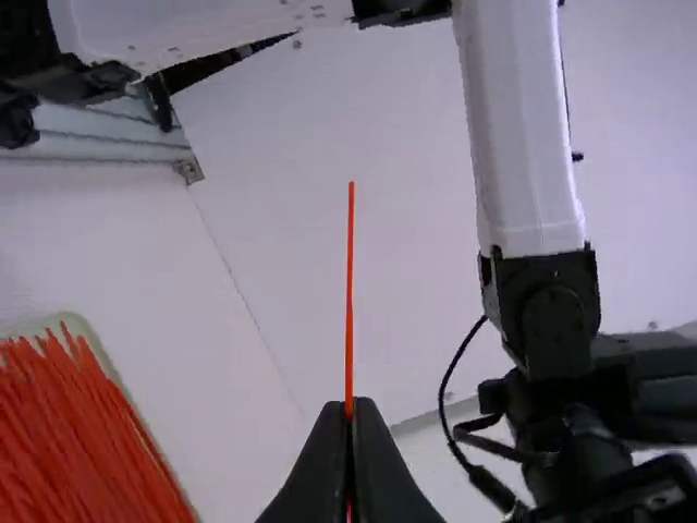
<question>How far off is the point at [156, 432] from whoever took this picture?</question>
<answer>Around 19.3 inches.</answer>
<question>At what distance from the camera does the point at [220, 191] appear?</question>
<answer>Around 32.0 inches.</answer>
<question>What's the distance from my viewpoint to the point at [10, 367]?</question>
<answer>Around 14.0 inches.</answer>
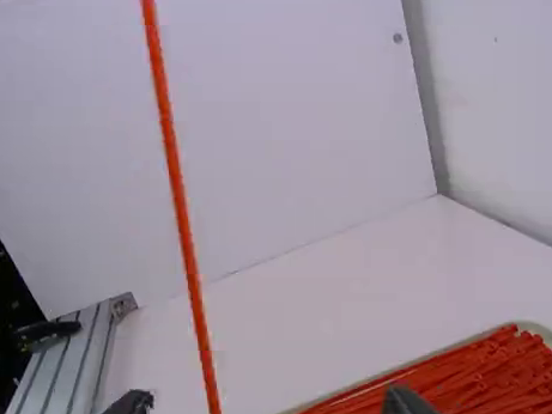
<question>How far off is the point at [406, 232] from whoever took this picture?</question>
<answer>Around 32.5 inches.</answer>
<question>At what distance from the camera does the point at [406, 379] appear?</question>
<answer>Around 19.3 inches.</answer>
<question>What's the distance from my viewpoint to the point at [499, 132]?</question>
<answer>Around 28.7 inches.</answer>
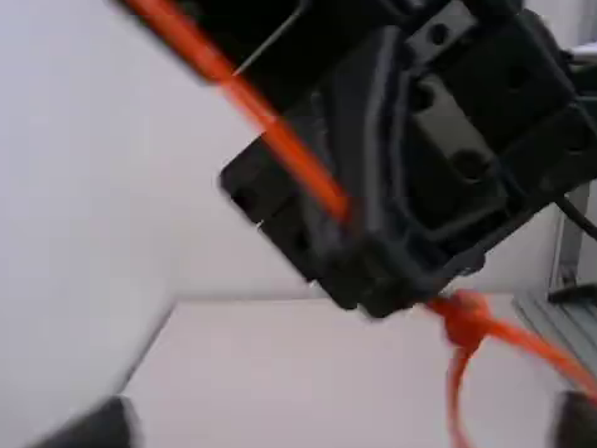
<question>How far off is the point at [18, 73] from whoever took this picture?</question>
<answer>Around 24.4 inches.</answer>
<question>At what distance from the camera does the point at [145, 88] appear?</question>
<answer>Around 35.4 inches.</answer>
<question>What's the distance from my viewpoint to the point at [224, 322]?</question>
<answer>Around 37.7 inches.</answer>
